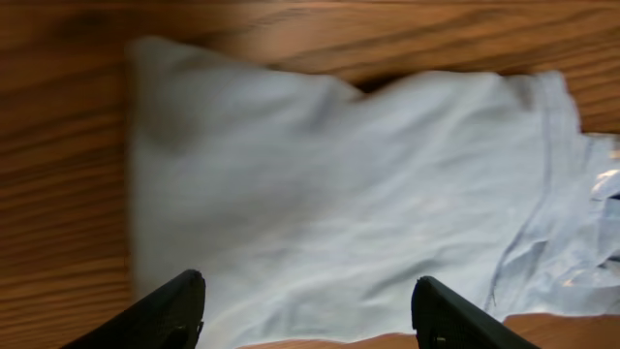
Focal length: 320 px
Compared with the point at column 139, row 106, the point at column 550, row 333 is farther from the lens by 19 centimeters.
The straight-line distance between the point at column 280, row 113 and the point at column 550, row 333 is 38 centimeters.
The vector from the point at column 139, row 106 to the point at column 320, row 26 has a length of 9 centimeters.
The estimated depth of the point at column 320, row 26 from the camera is 14 centimeters.
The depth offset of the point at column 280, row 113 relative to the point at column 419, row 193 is -3 centimeters.
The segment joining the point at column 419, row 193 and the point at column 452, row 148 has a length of 3 centimeters.
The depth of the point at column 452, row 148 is 16 centimeters.
